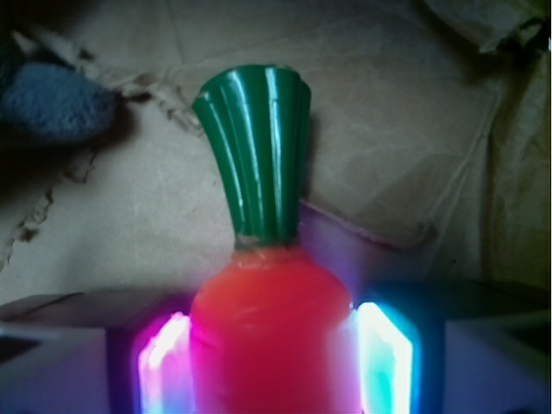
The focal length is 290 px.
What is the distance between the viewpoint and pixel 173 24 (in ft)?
0.246

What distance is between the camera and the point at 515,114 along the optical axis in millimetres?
65

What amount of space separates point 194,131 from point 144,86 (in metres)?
0.018

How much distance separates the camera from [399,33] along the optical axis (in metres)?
0.071

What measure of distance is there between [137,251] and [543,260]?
9.7 centimetres

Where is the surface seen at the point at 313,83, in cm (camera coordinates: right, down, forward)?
(1.3, -3.2, 7.0)

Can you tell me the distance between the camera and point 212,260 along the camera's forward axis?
0.065 m

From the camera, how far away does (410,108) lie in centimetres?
6.8

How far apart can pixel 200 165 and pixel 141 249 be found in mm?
24

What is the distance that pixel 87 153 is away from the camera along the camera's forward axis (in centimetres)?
7.0

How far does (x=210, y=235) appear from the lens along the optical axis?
2.58 inches

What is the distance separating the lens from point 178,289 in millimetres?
64

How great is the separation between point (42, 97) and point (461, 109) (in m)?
0.095

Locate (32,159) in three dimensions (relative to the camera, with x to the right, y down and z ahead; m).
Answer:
(-0.061, -0.013, 0.070)

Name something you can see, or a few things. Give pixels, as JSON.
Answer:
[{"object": "carrot", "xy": [267, 319]}]
